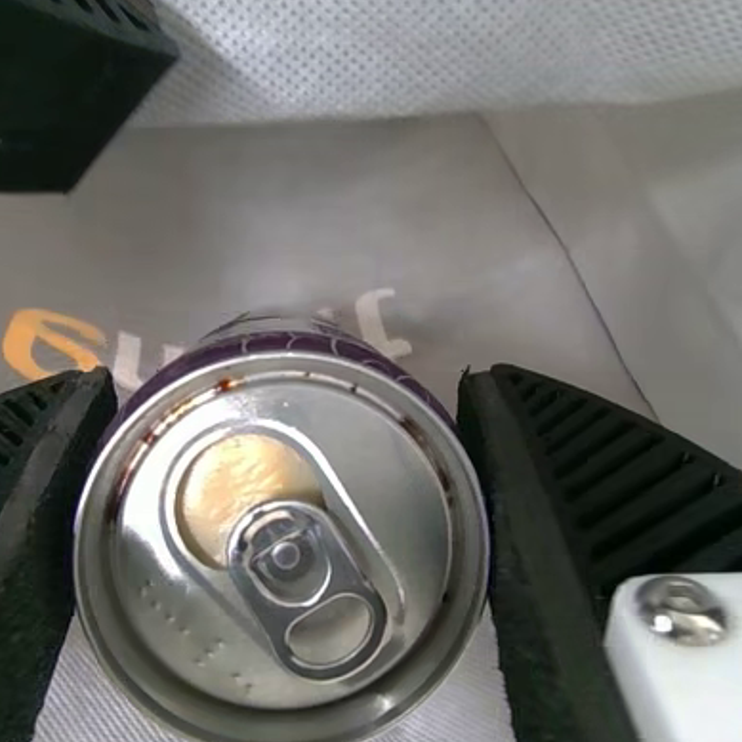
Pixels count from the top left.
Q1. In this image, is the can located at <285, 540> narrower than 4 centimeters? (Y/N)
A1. N.

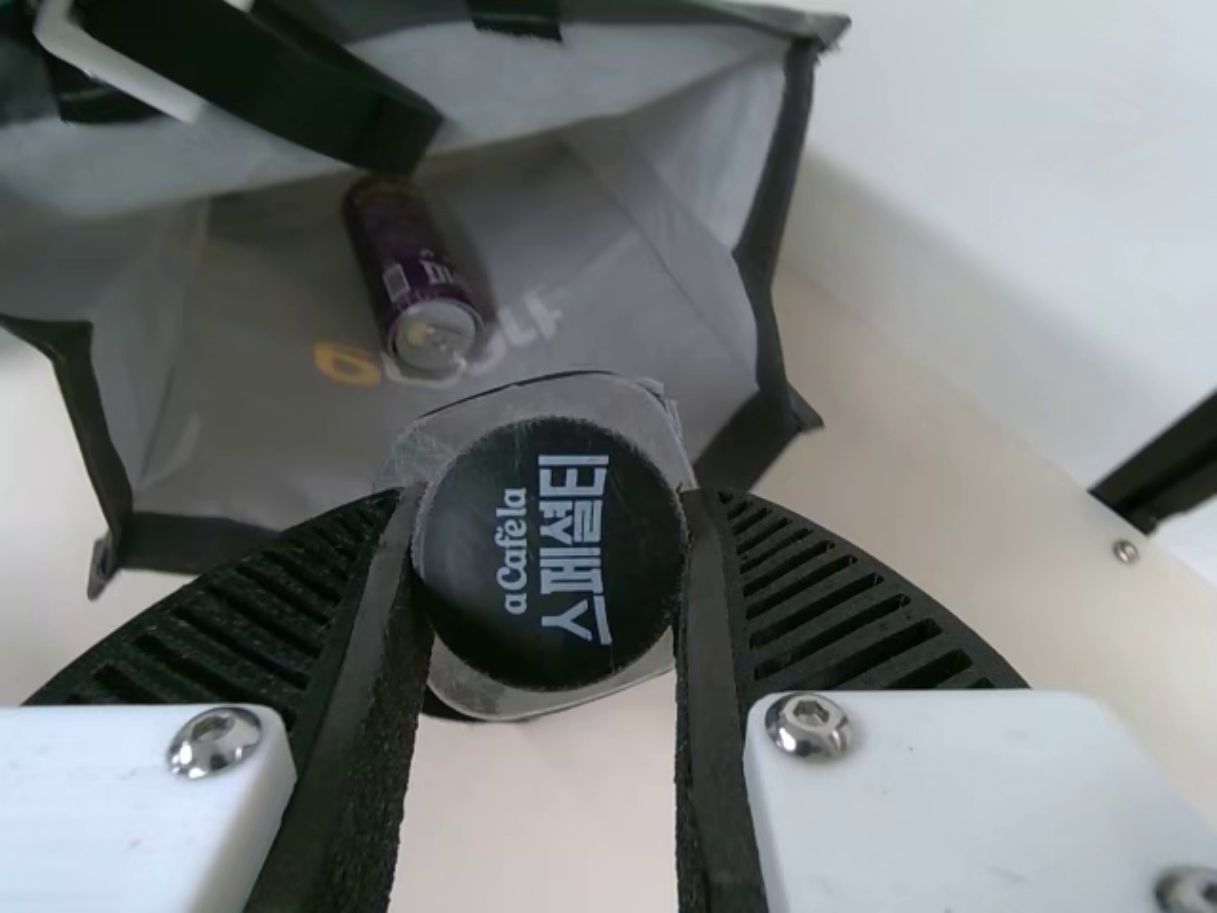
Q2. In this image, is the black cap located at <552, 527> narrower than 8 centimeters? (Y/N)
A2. Y.

